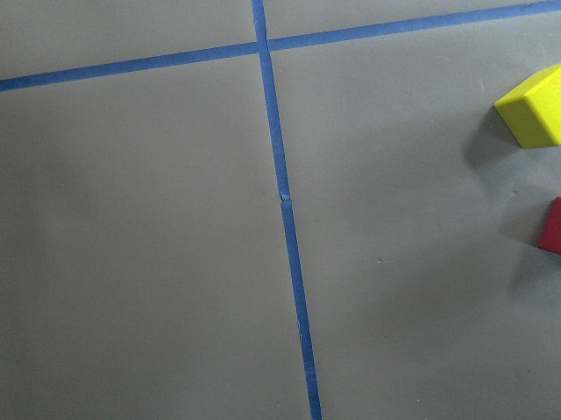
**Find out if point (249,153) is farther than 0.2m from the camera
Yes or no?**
yes

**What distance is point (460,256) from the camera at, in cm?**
37.3cm

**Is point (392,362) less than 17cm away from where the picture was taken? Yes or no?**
no

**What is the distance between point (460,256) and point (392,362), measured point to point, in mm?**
117mm

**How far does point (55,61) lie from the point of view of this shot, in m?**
0.351m

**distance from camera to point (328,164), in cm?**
36.3cm

